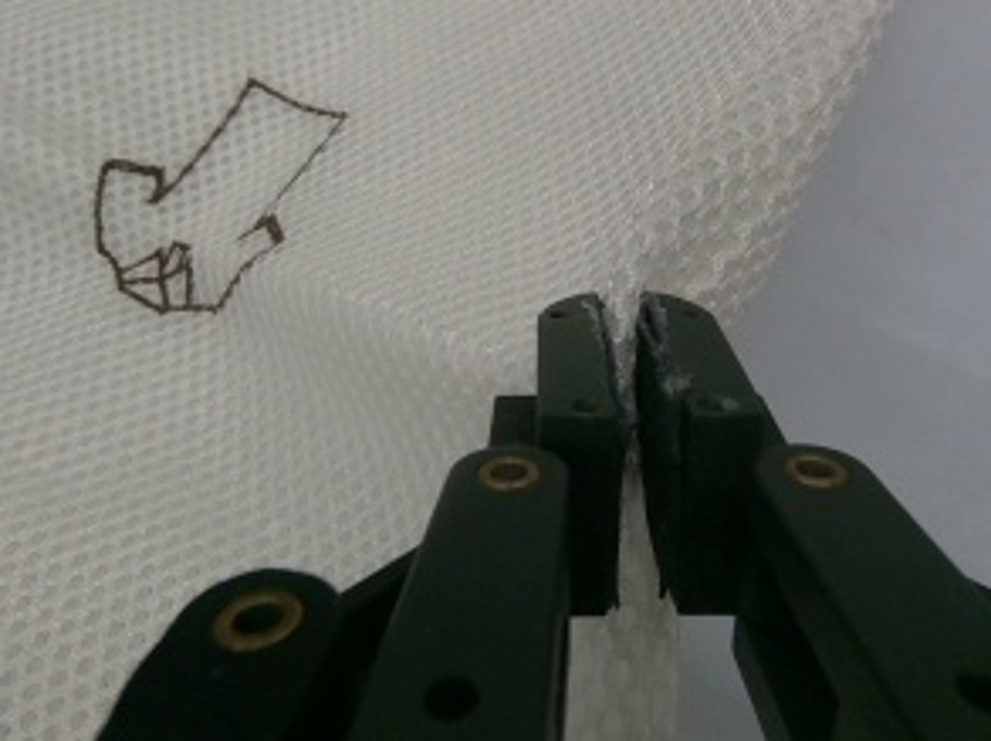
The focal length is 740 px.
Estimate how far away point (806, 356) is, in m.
0.146
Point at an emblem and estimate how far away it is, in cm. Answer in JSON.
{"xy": [197, 197], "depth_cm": 18.0}
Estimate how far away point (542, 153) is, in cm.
17.1
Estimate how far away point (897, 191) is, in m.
0.157
